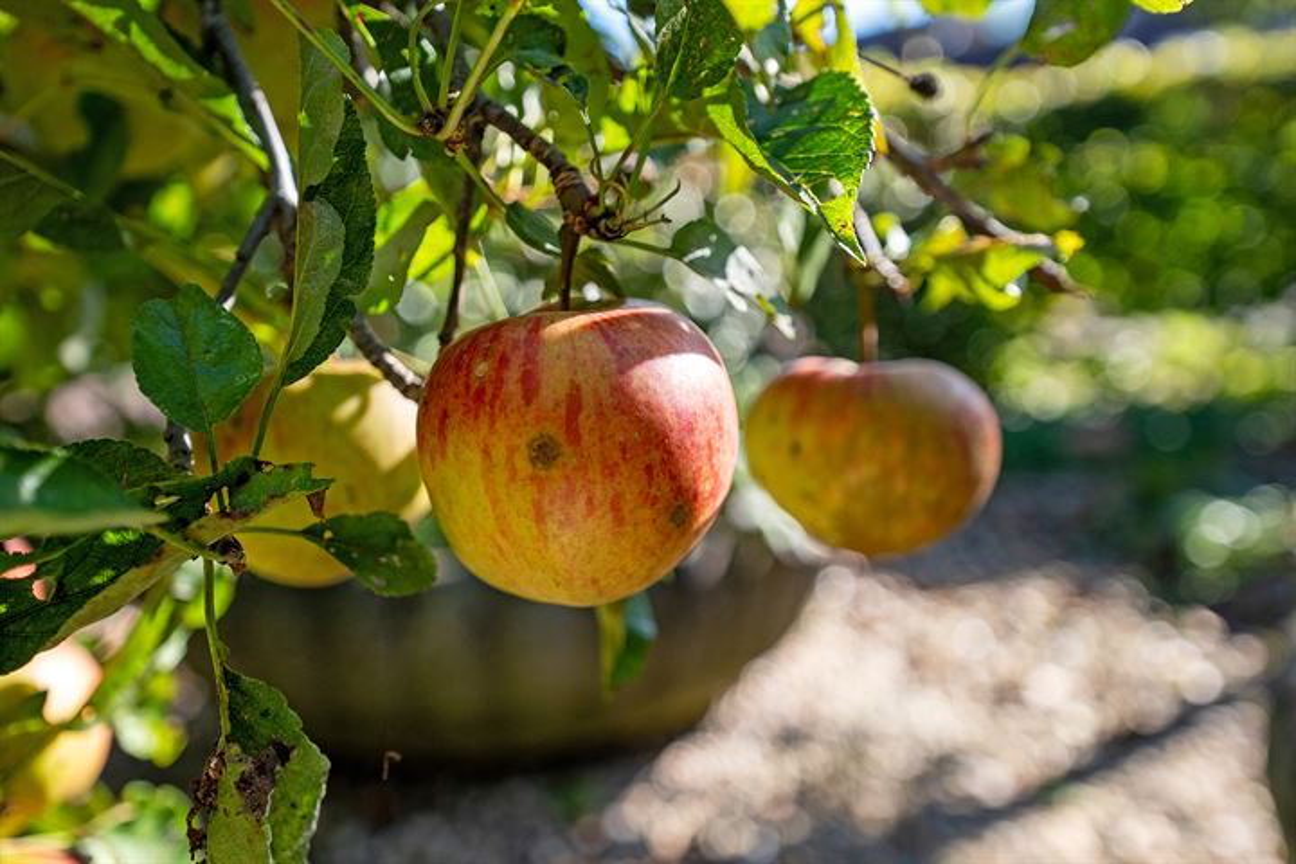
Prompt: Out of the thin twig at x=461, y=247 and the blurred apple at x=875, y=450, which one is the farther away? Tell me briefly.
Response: the blurred apple

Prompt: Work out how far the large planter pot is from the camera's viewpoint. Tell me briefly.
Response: I'd estimate 133.3 cm.

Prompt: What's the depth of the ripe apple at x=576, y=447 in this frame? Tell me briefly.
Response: The camera is 43.2 cm from the ripe apple at x=576, y=447.

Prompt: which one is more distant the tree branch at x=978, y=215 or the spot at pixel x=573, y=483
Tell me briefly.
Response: The tree branch at x=978, y=215.

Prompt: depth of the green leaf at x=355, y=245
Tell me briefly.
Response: Depth: 40.5 cm.

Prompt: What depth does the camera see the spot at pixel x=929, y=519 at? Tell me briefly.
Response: 63.9 cm, roughly.

